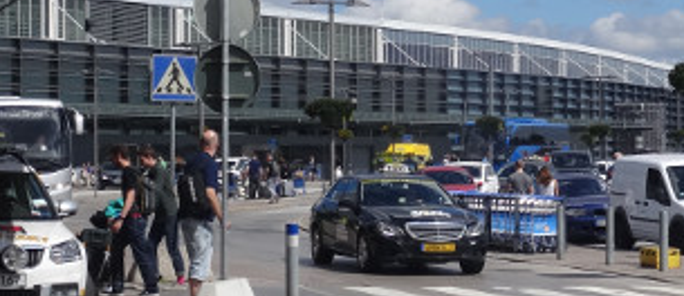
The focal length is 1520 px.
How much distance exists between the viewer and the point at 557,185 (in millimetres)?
30872

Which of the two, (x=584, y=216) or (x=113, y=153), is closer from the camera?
(x=113, y=153)

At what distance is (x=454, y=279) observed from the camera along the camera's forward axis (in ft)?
71.3

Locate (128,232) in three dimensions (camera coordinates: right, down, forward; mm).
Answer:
(-2500, 993, 18282)

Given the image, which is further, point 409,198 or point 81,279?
point 409,198

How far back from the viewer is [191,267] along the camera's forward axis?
15911 mm

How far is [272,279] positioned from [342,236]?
67.9 inches

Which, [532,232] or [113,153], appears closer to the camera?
[113,153]

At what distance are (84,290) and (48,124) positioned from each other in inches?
1088

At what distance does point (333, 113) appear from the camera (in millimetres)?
60924

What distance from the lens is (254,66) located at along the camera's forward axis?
1469 cm

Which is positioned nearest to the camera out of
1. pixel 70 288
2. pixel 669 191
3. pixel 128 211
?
pixel 70 288

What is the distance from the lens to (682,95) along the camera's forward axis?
76.4 feet

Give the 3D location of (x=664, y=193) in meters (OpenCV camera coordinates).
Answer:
(5.77, 0.82, 26.84)

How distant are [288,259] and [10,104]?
27.3 m

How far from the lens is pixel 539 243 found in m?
27.1

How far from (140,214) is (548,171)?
1256cm

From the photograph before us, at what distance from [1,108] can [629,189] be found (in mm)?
19083

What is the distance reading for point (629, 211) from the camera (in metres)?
28.2

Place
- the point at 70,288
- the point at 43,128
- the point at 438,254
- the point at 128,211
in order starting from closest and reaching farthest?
the point at 70,288 < the point at 128,211 < the point at 438,254 < the point at 43,128

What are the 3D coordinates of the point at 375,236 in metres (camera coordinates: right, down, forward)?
(0.49, 1.28, 21.98)

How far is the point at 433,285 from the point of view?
2053 centimetres

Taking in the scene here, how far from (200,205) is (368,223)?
652 centimetres
